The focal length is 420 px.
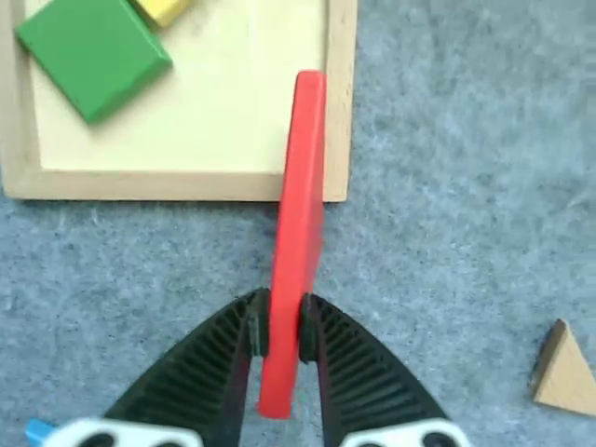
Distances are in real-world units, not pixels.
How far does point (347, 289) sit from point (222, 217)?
56 mm

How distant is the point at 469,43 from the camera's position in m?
0.148

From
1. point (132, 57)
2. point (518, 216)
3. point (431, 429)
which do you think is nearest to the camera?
point (431, 429)

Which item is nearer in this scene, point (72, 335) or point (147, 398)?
point (147, 398)

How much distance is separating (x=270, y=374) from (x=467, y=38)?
0.425 ft

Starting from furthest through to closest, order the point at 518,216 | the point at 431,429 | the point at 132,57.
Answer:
the point at 518,216 → the point at 132,57 → the point at 431,429

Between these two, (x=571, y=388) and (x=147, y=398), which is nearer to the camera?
(x=147, y=398)

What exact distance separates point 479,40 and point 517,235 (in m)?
0.073

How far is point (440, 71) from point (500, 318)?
0.099m

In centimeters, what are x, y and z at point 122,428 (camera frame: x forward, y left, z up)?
(7.2, 3.2, -3.5)

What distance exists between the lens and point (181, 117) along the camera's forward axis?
0.149 metres

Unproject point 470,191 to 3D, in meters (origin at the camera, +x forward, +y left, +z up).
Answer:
(0.158, -0.061, 0.012)

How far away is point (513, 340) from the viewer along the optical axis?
0.559 ft

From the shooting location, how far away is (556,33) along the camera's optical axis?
147mm

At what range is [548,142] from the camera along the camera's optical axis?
155 millimetres

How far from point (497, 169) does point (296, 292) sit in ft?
0.299

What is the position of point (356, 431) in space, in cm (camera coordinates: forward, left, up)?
(7.7, -0.9, -3.8)

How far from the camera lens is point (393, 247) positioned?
0.530ft

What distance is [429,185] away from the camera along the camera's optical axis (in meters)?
0.157

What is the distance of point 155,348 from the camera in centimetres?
16.9

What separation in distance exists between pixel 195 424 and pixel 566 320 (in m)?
0.154

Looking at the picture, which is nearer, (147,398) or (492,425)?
(147,398)

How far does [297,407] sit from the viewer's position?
0.174m
